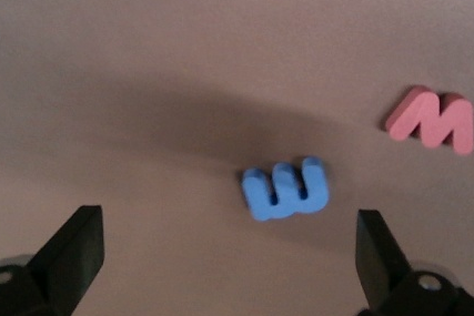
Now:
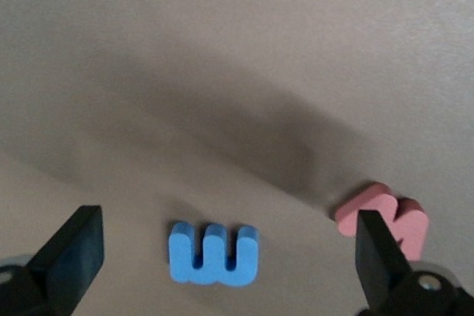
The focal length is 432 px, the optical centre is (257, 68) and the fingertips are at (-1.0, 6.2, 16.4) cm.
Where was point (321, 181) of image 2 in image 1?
[363, 99]
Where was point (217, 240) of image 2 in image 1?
[284, 175]
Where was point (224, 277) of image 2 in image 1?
[301, 207]
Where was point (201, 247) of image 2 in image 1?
[273, 185]
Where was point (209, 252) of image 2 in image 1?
[281, 188]
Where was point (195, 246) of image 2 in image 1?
[268, 186]
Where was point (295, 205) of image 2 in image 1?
[346, 127]
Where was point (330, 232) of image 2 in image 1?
[384, 143]
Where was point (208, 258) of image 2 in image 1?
[282, 193]
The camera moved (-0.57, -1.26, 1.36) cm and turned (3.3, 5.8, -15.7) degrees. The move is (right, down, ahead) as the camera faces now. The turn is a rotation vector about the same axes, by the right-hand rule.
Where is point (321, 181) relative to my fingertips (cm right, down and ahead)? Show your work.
Same point in image 1: (363, 99)
Lens distortion: small
With the camera's turn undone = (363, 99) rotated by (-3.3, -5.8, 15.7) degrees = (303, 144)
Disparity in y = 144 − 181 = -37 px
Pixels from centre = 144 − 68 = 76 px
Depth = (focal length × move down − pixels from centre × move ahead) ÷ disparity = (432 × (-1.26) − 76 × 1.36) ÷ (-37) = (-544.32 − 103.36) ÷ (-37) = -647.68 ÷ (-37) = 17.5 cm
Right of the camera = (x − centre x) × depth ÷ focal length = (321 − 257) × 17.5 ÷ 432 = 2.6 cm
Down from the camera = (y − centre y) × depth ÷ focal length = (181 − 68) × 17.5 ÷ 432 = 4.6 cm
Offset = (right, down, depth) − fingertips = (2.6, 4.6, 17.5) − (-1.0, 6.2, 16.4) = (3.6, -1.6, 1.1) cm
Between the fingers? maybe
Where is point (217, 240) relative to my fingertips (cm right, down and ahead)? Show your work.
Same point in image 1: (284, 175)
Lens distortion: small
With the camera's turn undone = (284, 175) rotated by (-3.3, -5.8, 15.7) degrees = (207, 199)
Disparity in y = 199 − 240 = -41 px
Pixels from centre = 199 − 68 = 131 px
Depth = (focal length × move down − pixels from centre × move ahead) ÷ disparity = (432 × (-1.26) − 131 × 1.36) ÷ (-41) = (-544.32 − 178.16) ÷ (-41) = -722.48 ÷ (-41) = 17.6 cm
Right of the camera = (x − centre x) × depth ÷ focal length = (217 − 257) × 17.6 ÷ 432 = -1.6 cm
Down from the camera = (y − centre y) × depth ÷ focal length = (240 − 68) × 17.6 ÷ 432 = 7.0 cm
Offset = (right, down, depth) − fingertips = (-1.6, 7.0, 17.6) − (-1.0, 6.2, 16.4) = (-0.6, 0.8, 1.2) cm
Between the fingers? maybe
